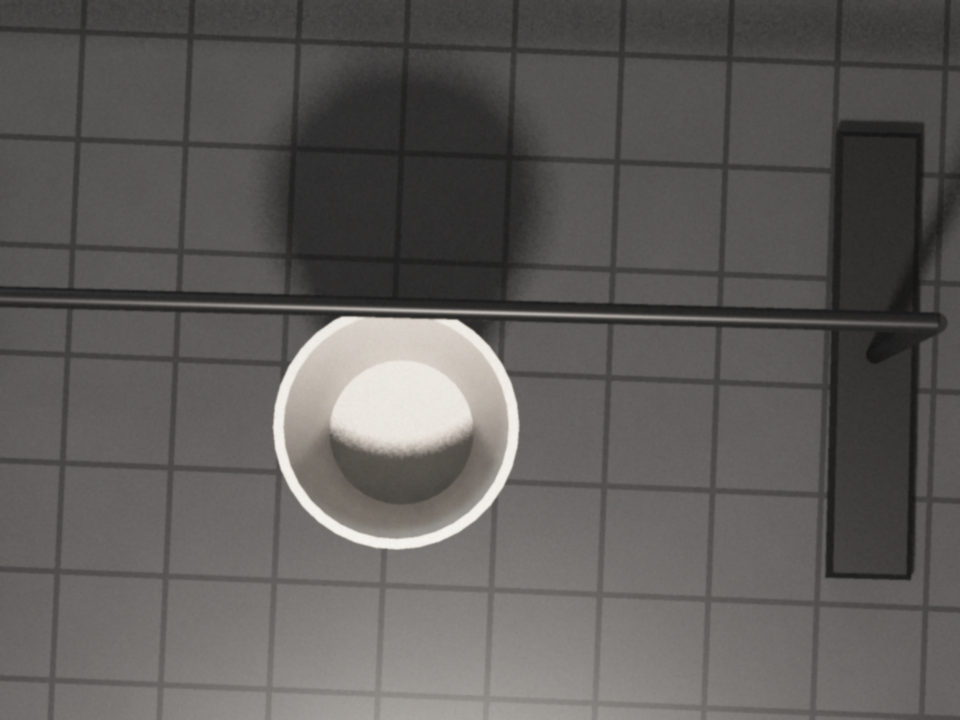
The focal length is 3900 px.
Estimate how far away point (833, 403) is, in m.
1.394
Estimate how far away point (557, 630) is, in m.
1.401
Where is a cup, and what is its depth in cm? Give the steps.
Pixel: (396, 429)
Edges: (274, 430), (517, 436)
Apparent size = √((517 - 274)² + (436 - 430)²) = 243 px
True size ≈ 7.6 cm
Distance = focal length · true size / apparent size = 3900 · 7.6 / 243 = 122.0 cm
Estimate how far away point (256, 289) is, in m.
1.408
